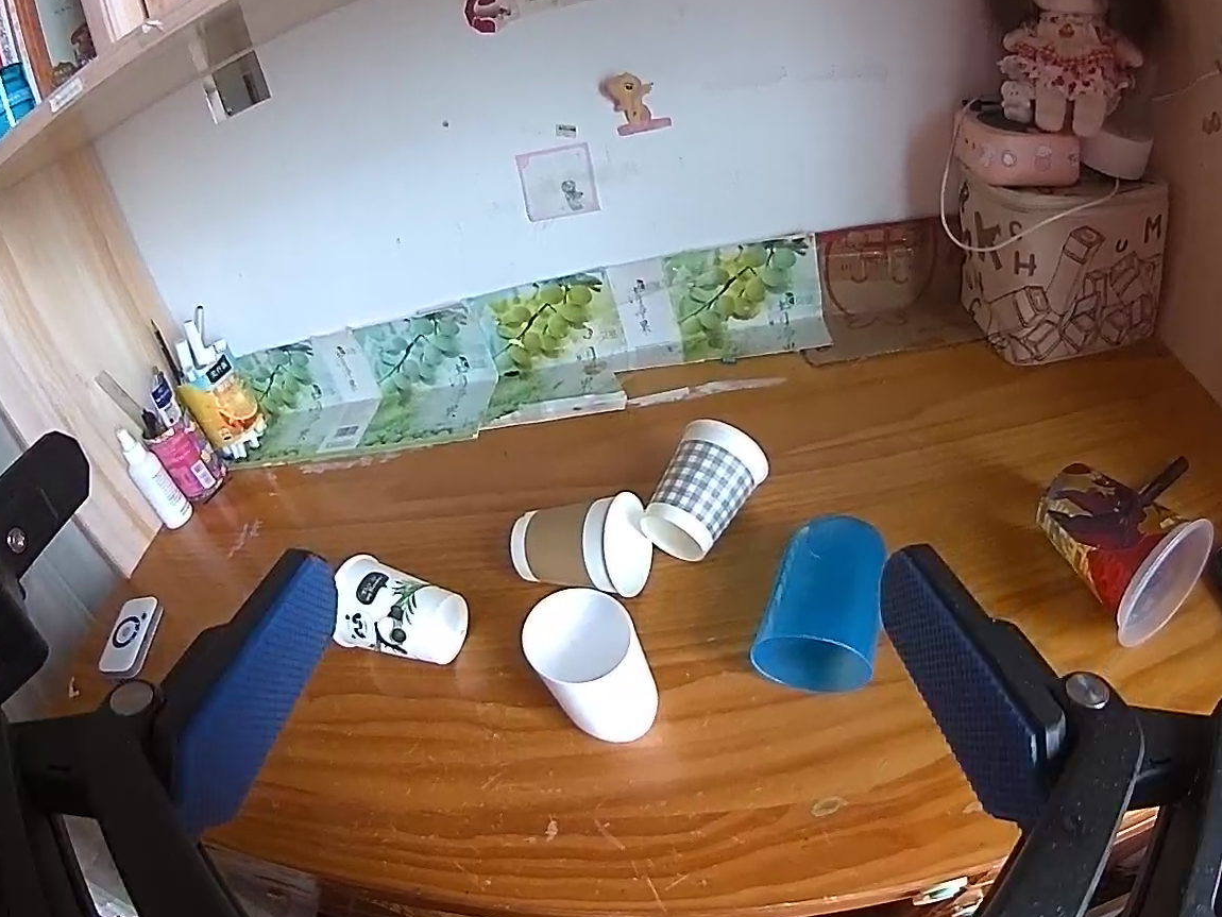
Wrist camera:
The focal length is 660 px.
Locate the blue cup and estimate the distance from the camera (cm). Return JSON.
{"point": [817, 617], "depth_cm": 32.9}
Where in the image do you see a white cup, and how far from the camera (in cm)? Return JSON.
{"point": [592, 662], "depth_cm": 32.8}
Where in the image do you see the panda cup, and how far from the camera (in cm)? Return JSON.
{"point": [397, 623], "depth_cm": 40.3}
Where in the image do you see the checked cup, and how far from the camera (in cm)? Return JSON.
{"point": [706, 487], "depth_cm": 44.3}
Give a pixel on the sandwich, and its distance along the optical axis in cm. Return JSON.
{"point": null, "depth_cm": null}
